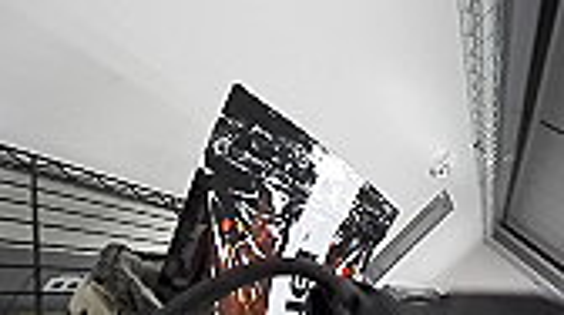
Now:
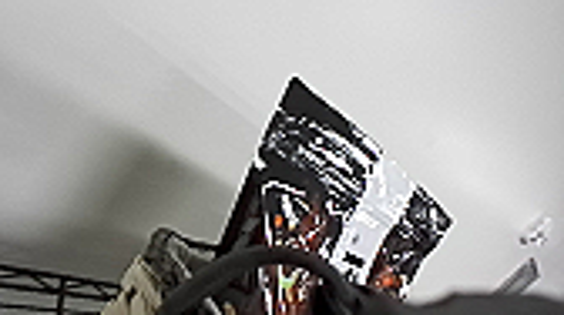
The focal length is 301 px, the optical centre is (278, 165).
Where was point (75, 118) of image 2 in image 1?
[35, 32]
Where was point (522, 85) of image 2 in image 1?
[418, 33]
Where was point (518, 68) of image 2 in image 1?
[413, 17]
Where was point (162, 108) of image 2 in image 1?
[106, 29]
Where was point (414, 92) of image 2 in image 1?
[321, 31]
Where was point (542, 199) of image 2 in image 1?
[446, 136]
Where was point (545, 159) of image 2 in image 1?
[446, 100]
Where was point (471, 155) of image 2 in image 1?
[378, 91]
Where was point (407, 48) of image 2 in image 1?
out of view
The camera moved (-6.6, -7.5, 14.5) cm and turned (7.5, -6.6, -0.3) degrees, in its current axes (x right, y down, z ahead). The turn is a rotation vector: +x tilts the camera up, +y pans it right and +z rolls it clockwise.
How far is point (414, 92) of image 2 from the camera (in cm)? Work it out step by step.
Match in image 1: (321, 31)
Lens distortion: small
With the camera's turn undone = (321, 31) rotated by (-7.5, 6.6, 0.3) degrees = (355, 74)
Shift in x = 355 − 414 = -59 px
Pixels from centre = 355 − 278 = 77 px
Depth = (focal length × move right − pixels from centre × move ahead) / shift = (301 × (-6.6) − 77 × 14.5) / (-59) = (-1986.6 − 1116.5) / (-59) = -3103.1 / (-59) = 52.6 cm
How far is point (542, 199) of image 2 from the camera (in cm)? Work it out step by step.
Match in image 1: (446, 136)
Lens distortion: small
With the camera's turn undone = (446, 136) rotated by (-7.5, 6.6, 0.3) degrees = (494, 176)
Shift in x = 494 − 542 = -48 px
Pixels from centre = 494 − 278 = 216 px
Depth = (focal length × move right − pixels from centre × move ahead) / shift = (301 × (-6.6) − 216 × 14.5) / (-48) = (-1986.6 − 3132) / (-48) = -5118.6 / (-48) = 106.6 cm
